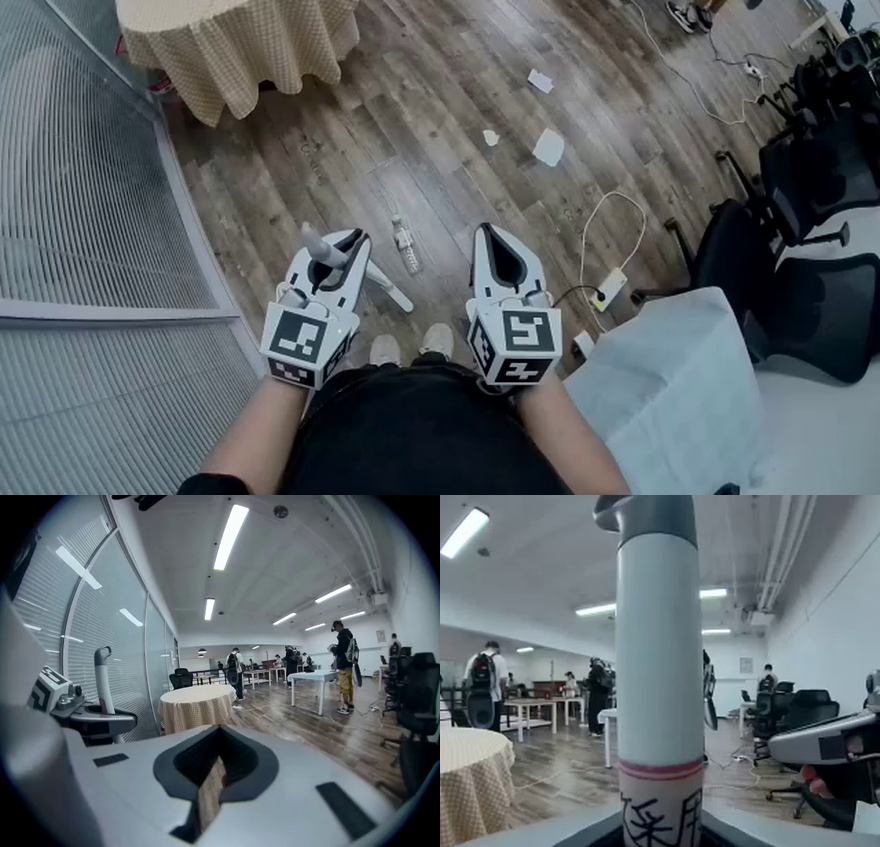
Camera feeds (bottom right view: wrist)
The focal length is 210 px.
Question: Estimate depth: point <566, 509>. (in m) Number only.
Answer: 2.634

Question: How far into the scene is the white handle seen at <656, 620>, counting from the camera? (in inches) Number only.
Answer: 1.9

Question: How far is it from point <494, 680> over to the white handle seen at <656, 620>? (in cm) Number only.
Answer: 281.6

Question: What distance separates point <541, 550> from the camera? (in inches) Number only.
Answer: 134.2

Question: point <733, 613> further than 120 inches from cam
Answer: yep

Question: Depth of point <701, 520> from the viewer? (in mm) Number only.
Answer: 2881

